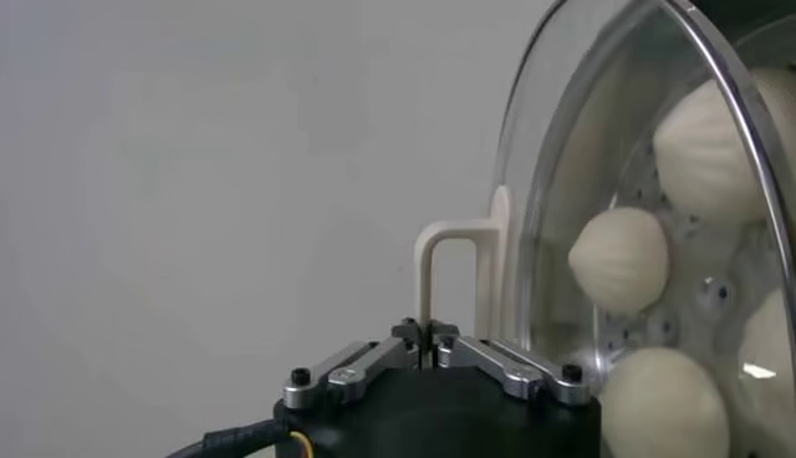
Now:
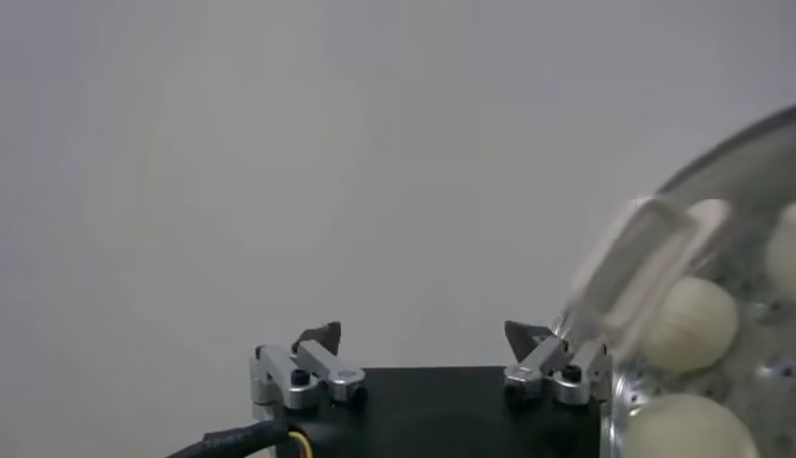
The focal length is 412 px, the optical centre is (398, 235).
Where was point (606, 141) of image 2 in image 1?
[516, 67]
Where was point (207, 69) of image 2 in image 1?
[85, 154]
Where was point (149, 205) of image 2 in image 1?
[95, 311]
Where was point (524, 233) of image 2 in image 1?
[469, 193]
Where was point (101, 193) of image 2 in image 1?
[42, 318]
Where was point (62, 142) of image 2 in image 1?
out of view
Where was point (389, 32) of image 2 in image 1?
[252, 41]
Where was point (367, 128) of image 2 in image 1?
[272, 150]
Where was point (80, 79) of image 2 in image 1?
out of view
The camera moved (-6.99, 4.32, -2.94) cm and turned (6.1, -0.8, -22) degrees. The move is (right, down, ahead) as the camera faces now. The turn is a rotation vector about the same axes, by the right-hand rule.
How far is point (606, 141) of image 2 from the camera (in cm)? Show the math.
Same point in image 1: (516, 67)
Lens distortion: small
Without the rotation = (516, 67) rotated by (-6.1, 0.8, 22) degrees = (563, 170)
Parallax in x = 563 - 606 = -43 px
Pixels from centre = 563 - 398 = 165 px
Depth = (focal length × move right - pixels from centre × move ahead) / parallax = (412 × (-6.99) - 165 × (-2.94)) / (-43) = (-2879.88 - (-485.1)) / (-43) = -2394.78 / (-43) = 55.7 cm
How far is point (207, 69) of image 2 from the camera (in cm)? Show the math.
Same point in image 1: (85, 154)
Lens distortion: small
Without the rotation = (85, 154) rotated by (-6.1, 0.8, 22) degrees = (145, 93)
Parallax in x = 145 - 207 = -62 px
Pixels from centre = 145 - 398 = -253 px
Depth = (focal length × move right - pixels from centre × move ahead) / parallax = (412 × (-6.99) - (-253) × (-2.94)) / (-62) = (-2879.88 - 743.82) / (-62) = -3623.7 / (-62) = 58.4 cm
